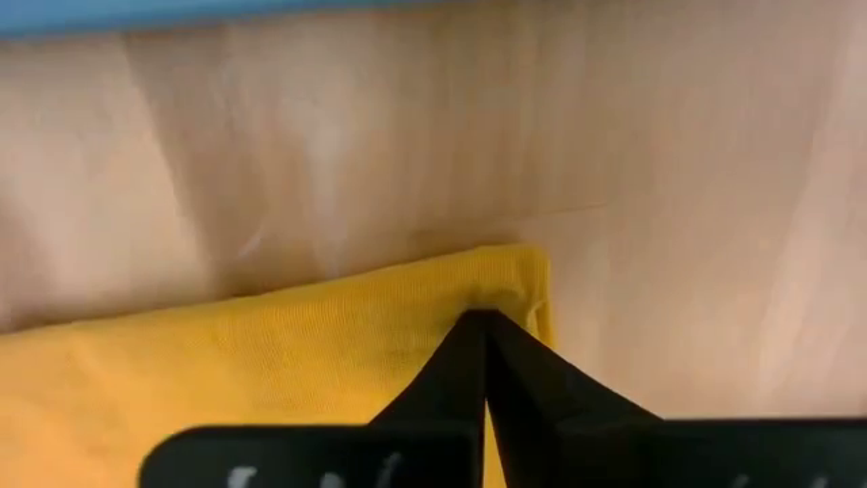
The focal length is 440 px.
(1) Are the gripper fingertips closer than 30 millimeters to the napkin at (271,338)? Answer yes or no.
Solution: no
